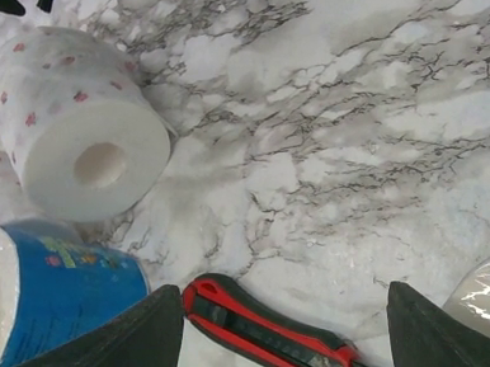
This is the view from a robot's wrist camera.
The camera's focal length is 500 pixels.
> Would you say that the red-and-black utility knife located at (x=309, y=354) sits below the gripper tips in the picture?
yes
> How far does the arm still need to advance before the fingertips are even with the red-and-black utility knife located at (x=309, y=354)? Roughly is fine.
5 cm
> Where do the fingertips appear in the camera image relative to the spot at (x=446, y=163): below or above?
below
